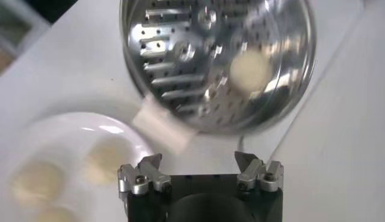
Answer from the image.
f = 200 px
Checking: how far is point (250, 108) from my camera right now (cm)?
~35.0 cm
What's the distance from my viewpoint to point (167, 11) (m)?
~0.328 m
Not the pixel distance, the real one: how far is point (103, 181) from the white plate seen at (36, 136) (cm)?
~15.5 cm
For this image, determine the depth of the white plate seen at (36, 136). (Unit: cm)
~38.1 cm
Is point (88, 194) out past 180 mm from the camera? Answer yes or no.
yes
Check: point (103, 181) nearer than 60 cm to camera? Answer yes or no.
yes
